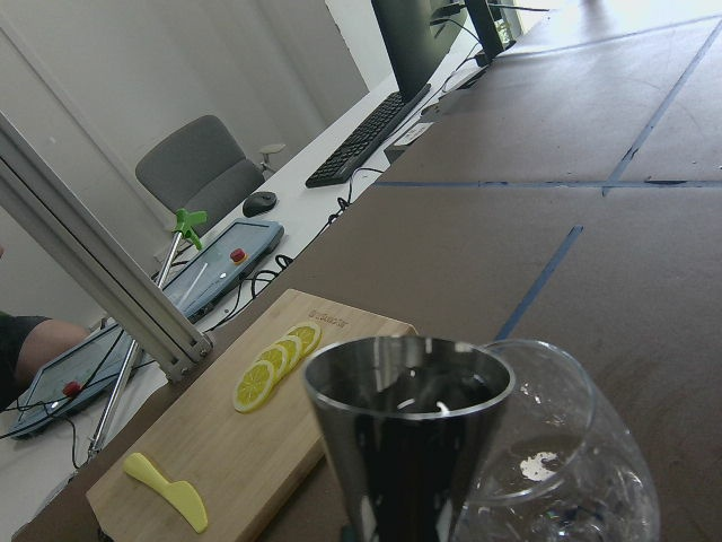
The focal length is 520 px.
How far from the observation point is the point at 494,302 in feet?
1.700

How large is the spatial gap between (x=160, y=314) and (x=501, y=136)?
543mm

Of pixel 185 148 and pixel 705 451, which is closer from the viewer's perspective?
pixel 705 451

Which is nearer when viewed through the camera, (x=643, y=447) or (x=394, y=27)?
(x=643, y=447)

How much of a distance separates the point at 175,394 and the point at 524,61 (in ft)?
2.733

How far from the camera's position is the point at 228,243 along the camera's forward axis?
47.65 inches

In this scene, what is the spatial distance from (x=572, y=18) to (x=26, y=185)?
3.261 feet

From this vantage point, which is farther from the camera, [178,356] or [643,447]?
[178,356]

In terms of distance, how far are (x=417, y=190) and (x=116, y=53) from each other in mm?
2218

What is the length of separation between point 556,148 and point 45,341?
4.086 ft

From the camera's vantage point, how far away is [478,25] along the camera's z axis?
1.145 meters

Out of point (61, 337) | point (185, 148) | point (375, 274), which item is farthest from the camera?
point (185, 148)

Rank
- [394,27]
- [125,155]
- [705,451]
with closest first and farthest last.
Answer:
1. [705,451]
2. [394,27]
3. [125,155]

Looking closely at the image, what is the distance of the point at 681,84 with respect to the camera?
0.658 m

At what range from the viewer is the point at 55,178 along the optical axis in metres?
0.561

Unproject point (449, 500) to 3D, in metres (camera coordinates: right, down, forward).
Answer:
(0.027, 0.069, 0.159)

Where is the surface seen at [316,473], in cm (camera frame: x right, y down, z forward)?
(-4.0, 17.5, 46.0)

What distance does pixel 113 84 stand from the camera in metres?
2.416

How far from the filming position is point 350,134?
4.742 feet

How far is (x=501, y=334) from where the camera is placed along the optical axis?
48.0cm

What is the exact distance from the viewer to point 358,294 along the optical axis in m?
0.646

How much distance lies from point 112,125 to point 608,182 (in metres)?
2.418

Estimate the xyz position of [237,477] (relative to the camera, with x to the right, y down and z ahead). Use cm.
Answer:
(-11.4, 18.6, 48.1)
